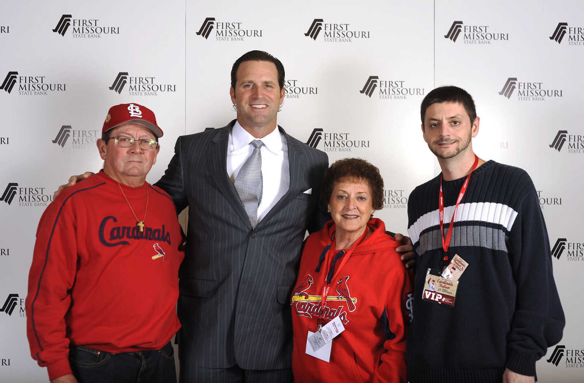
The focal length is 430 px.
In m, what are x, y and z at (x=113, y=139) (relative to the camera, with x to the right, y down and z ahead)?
(-0.75, -0.22, 1.83)

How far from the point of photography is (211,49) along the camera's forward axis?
9.70 feet

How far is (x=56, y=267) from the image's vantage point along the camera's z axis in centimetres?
161

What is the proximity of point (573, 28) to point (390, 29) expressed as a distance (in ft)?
4.25

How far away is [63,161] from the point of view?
9.73 feet

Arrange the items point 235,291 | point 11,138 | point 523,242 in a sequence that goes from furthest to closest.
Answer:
point 11,138
point 235,291
point 523,242

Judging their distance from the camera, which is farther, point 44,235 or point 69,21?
point 69,21

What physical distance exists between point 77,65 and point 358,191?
222cm

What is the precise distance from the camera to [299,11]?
9.78 feet

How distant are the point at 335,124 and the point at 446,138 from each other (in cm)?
131

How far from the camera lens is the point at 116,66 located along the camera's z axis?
9.73 ft

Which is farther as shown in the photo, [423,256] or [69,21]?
[69,21]

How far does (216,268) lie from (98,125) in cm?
161

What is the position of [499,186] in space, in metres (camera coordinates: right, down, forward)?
(0.79, -0.02, 1.66)

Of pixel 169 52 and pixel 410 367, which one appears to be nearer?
pixel 410 367

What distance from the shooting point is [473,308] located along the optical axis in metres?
1.61

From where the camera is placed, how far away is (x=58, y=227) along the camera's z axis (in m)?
1.64

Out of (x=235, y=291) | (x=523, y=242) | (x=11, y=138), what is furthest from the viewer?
(x=11, y=138)

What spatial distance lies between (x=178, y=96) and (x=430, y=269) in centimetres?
204

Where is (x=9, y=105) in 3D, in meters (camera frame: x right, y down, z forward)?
(-1.93, -0.59, 2.96)

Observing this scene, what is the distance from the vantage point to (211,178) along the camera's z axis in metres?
2.01

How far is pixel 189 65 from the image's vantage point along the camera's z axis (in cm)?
296

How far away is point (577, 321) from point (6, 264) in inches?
155
